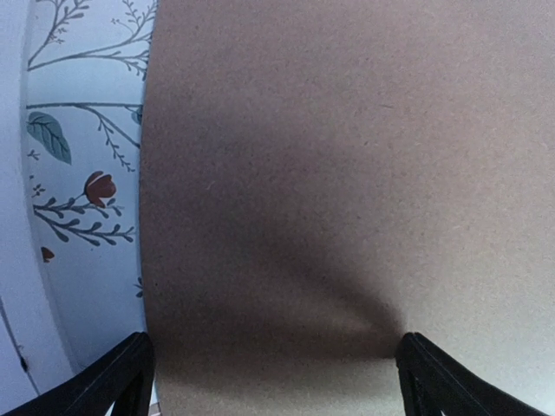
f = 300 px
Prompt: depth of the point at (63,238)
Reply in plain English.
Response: The estimated depth of the point at (63,238) from the camera is 0.082 m.

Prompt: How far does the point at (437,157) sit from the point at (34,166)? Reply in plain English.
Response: As the crow flies, the point at (34,166) to the point at (437,157) is 0.146 m.

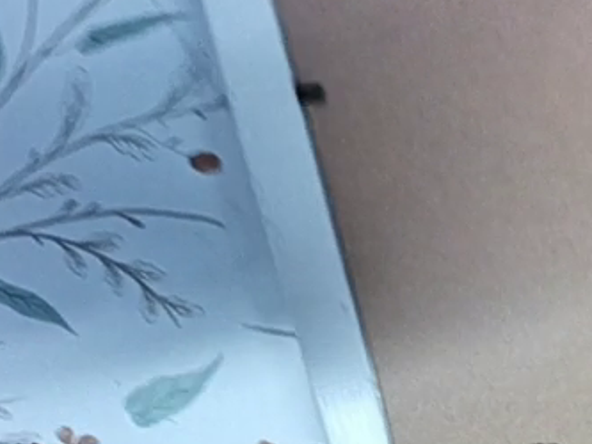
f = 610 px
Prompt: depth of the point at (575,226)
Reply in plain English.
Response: The estimated depth of the point at (575,226) from the camera is 0.155 m.

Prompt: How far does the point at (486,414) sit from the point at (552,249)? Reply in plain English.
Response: As the crow flies, the point at (552,249) to the point at (486,414) is 0.050 m.

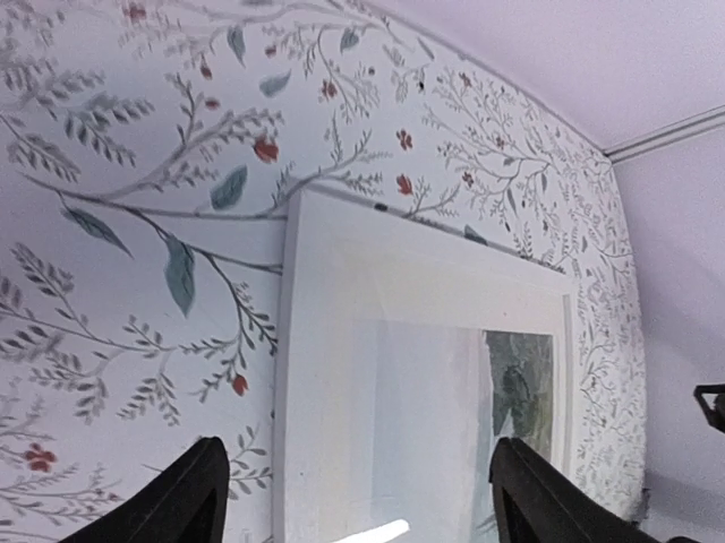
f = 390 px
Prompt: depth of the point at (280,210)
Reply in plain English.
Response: The estimated depth of the point at (280,210) from the camera is 0.213 m.

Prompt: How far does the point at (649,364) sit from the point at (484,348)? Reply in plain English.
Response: As the crow flies, the point at (484,348) to the point at (649,364) is 0.576 m.

